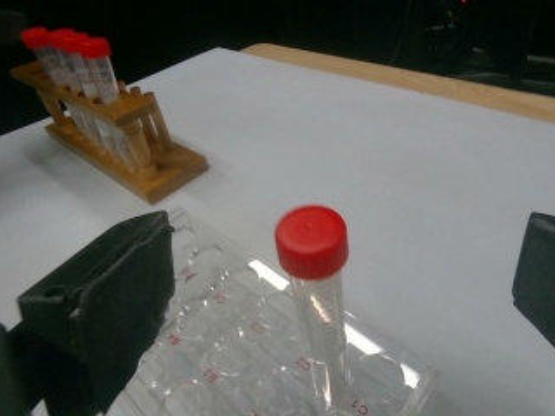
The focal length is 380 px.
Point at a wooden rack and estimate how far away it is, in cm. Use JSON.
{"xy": [169, 165], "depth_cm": 35.5}
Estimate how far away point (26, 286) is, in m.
0.277
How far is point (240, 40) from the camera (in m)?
1.495
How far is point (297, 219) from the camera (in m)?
0.110
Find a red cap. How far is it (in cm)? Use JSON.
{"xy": [311, 227], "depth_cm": 10.7}
